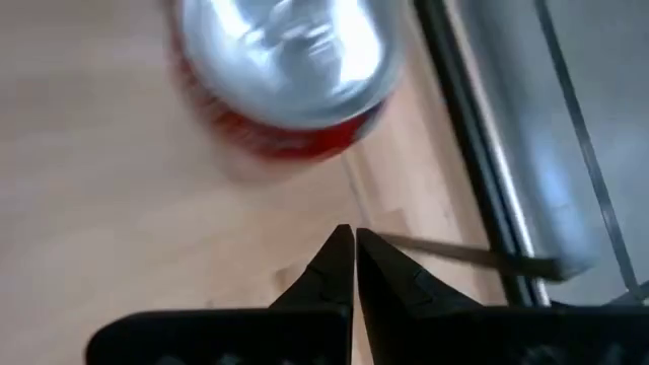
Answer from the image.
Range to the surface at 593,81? It's roughly 153.2 centimeters from the lens.
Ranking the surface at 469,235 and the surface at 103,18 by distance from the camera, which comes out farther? The surface at 469,235 is deeper.
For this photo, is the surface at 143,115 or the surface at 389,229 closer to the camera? It looks like the surface at 143,115 is nearer.
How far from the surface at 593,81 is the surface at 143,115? Straight line: 195.6 centimeters.
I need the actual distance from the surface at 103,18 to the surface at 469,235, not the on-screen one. Around 29.7 centimeters.
